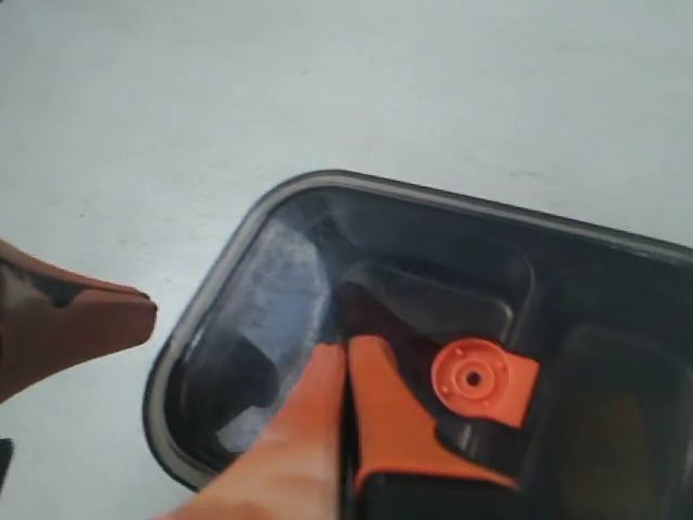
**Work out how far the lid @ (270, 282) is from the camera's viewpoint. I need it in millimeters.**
From the lens, the lid @ (270, 282) is about 259 millimeters away.

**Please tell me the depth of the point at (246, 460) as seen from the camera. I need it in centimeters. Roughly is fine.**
In camera coordinates, the point at (246, 460) has a depth of 8 centimeters.

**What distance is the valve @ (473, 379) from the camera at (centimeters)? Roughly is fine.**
The depth of the valve @ (473, 379) is 21 centimeters.

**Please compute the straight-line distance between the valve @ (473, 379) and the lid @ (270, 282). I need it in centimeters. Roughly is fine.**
The 3D distance between the valve @ (473, 379) and the lid @ (270, 282) comes to 10 centimeters.

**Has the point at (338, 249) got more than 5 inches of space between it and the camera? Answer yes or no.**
Yes.

